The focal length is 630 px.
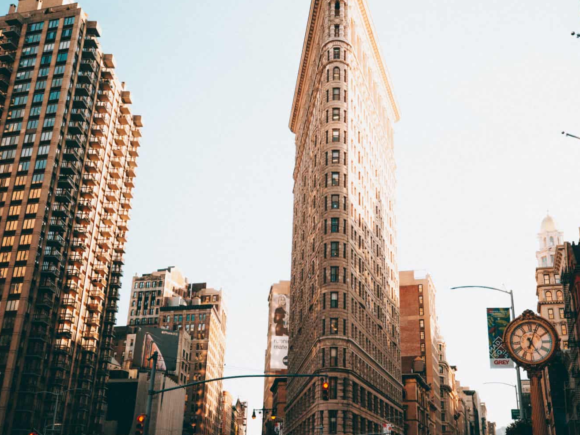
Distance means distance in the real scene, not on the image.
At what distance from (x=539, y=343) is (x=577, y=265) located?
46257 millimetres

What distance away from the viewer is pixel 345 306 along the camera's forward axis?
251ft

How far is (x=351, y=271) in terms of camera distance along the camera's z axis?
79.6 meters

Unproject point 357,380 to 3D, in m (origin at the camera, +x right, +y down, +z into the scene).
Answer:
(8.23, 19.62, 76.12)

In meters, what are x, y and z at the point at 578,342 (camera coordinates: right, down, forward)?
(30.21, 13.17, 64.37)

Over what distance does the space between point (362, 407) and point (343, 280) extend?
51.1 feet

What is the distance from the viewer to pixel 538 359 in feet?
62.6

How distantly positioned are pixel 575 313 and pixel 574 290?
2.71 m

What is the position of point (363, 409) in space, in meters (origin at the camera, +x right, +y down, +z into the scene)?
(9.06, 23.56, 77.28)

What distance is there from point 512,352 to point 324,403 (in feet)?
183

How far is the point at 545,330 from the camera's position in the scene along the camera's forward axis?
19304mm

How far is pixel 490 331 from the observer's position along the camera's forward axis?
26.8 metres

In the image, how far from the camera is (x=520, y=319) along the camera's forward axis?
1973cm

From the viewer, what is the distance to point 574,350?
68.4 meters

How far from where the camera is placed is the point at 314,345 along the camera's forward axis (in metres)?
78.0

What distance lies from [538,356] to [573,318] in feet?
174

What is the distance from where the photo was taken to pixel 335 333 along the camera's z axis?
246 ft

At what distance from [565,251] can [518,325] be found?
55.0 m
